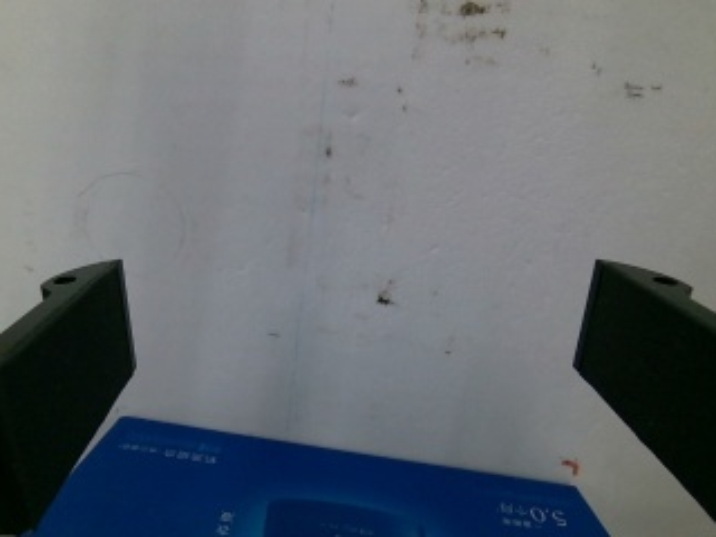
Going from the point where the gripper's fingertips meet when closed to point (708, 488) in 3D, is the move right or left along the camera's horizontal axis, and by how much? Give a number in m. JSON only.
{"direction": "right", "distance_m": 0.052}

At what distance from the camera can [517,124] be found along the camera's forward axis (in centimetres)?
22.6

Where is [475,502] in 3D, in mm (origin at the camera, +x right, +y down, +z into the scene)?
(55, 111, 237)

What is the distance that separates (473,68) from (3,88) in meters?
0.216

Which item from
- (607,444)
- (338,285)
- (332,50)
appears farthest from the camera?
(607,444)

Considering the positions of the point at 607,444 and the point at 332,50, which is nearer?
the point at 332,50

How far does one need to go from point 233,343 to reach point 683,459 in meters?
0.199

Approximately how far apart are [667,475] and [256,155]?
0.267m

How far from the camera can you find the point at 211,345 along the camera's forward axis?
0.794 feet

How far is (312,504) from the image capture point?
0.707 ft

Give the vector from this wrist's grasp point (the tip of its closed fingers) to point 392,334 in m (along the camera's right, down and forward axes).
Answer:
(0.018, 0.025, 0.131)

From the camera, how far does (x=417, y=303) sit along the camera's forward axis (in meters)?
0.242

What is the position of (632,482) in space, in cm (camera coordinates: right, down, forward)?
(14.3, 11.2, 26.8)

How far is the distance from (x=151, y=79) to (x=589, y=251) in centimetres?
21.9

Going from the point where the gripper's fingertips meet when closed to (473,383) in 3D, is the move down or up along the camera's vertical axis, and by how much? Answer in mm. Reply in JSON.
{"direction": "down", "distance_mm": 51}

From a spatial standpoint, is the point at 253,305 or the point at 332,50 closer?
the point at 332,50

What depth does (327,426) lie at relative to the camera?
25.4 centimetres

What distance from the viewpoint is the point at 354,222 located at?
232 mm

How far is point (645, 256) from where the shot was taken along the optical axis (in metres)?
0.242

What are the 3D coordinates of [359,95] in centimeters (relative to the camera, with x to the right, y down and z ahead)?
(0.0, -7.8, 21.9)

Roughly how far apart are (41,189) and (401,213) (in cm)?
17.5

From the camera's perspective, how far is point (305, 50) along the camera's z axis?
0.214m

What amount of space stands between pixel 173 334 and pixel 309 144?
0.384 feet

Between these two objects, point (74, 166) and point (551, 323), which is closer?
point (74, 166)

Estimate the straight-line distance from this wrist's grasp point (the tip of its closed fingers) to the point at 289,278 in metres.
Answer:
0.126

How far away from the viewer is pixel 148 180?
223 millimetres

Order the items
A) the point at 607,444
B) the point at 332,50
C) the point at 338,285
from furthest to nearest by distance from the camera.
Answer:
1. the point at 607,444
2. the point at 338,285
3. the point at 332,50
